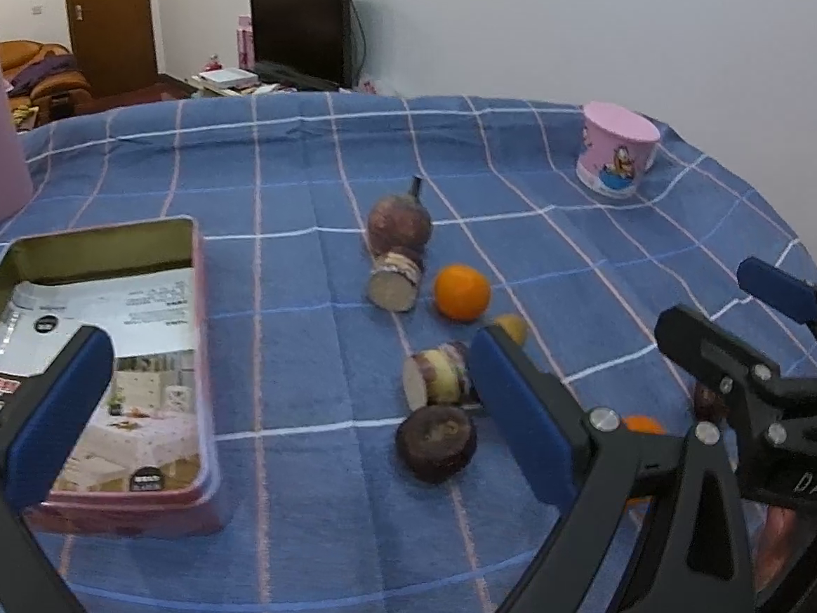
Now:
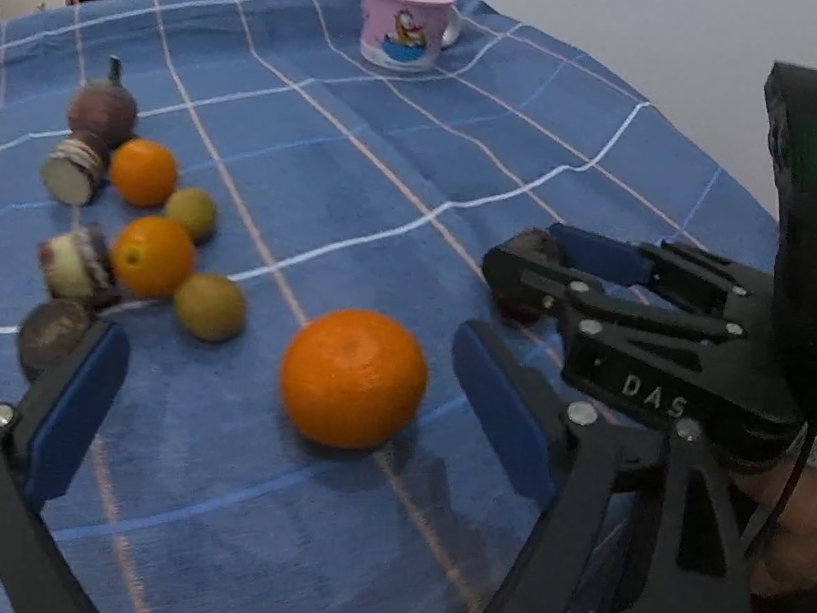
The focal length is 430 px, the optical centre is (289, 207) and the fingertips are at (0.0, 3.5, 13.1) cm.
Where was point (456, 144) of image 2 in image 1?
[664, 279]
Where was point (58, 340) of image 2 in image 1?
[446, 438]
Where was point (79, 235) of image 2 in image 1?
[450, 353]
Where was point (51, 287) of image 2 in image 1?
[429, 394]
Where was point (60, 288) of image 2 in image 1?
[436, 395]
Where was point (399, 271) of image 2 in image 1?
[640, 387]
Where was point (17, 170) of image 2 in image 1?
[314, 263]
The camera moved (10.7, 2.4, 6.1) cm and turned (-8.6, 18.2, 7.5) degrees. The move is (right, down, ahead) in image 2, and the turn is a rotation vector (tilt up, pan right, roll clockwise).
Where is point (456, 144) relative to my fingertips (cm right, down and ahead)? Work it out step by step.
Same point in image 1: (664, 279)
Lens distortion: too large to triangulate
Estimated depth ≈ 28.9 cm
Right of the camera ≈ 12.0 cm
Down from the camera ≈ -4.5 cm
Offset = (right, down, depth) - fingertips = (12.0, -4.5, 28.9) - (0.0, 3.5, 13.1) = (12.0, -8.0, 15.8) cm
Would the fingertips close on that exact spot? no
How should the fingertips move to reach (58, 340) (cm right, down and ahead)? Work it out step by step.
Same point in image 1: (446, 438)
Lens distortion: too large to triangulate
Estimated depth ≈ 12.9 cm
Right of the camera ≈ -8.1 cm
Down from the camera ≈ 4.7 cm
Offset = (right, down, depth) - fingertips = (-8.1, 4.7, 12.9) - (0.0, 3.5, 13.1) = (-8.1, 1.2, -0.2) cm
Would the fingertips close on that exact spot? no
